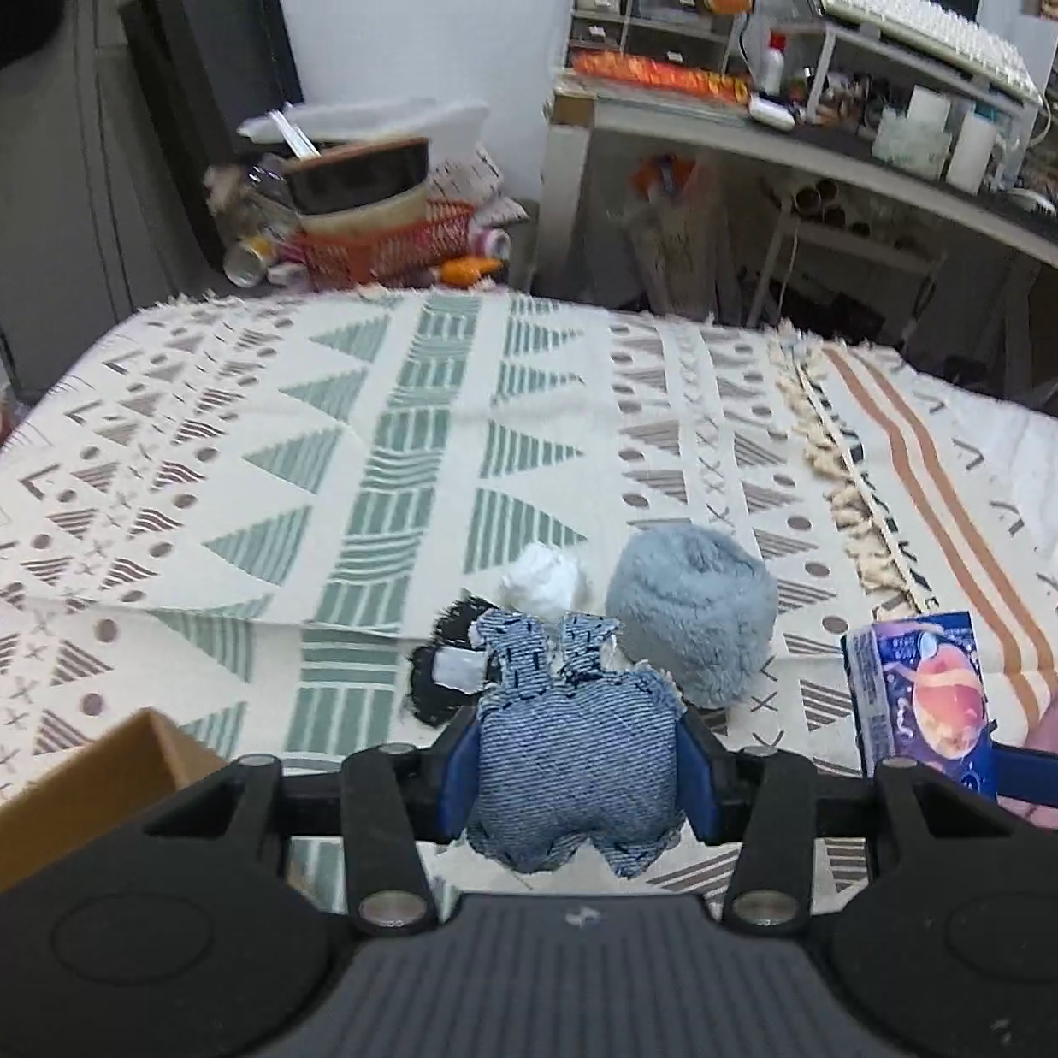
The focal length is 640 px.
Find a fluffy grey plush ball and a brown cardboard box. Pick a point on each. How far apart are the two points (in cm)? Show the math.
Fluffy grey plush ball: at (694, 611), depth: about 28.2 cm
Brown cardboard box: at (74, 792), depth: about 17.8 cm
Offset in the image plane: about 25.7 cm
Depth offset = 28.2 - 17.8 = 10.4 cm
Distance = sqrt(offset in the image plane^2 + depth offset^2) = sqrt(25.7^2 + 10.4^2) = 27.7 cm
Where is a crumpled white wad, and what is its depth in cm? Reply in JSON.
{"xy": [544, 580], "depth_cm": 33.1}
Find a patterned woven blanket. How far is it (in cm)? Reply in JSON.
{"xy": [382, 445], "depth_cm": 43.6}
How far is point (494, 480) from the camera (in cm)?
41.3
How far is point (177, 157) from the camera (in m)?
0.538
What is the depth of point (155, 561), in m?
0.357
